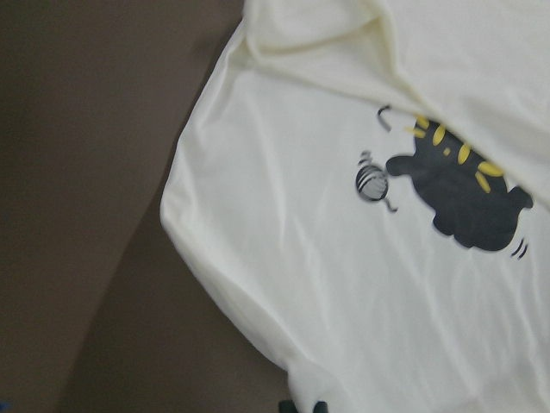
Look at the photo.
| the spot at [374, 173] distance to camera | 33.2 cm |
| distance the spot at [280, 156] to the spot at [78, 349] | 20.1 cm |
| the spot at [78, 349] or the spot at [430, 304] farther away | the spot at [430, 304] |
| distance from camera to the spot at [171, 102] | 34.1 cm |
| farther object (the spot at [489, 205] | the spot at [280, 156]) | the spot at [489, 205] |
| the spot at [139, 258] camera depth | 30.6 cm |
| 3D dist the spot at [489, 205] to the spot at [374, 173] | 11.5 cm |
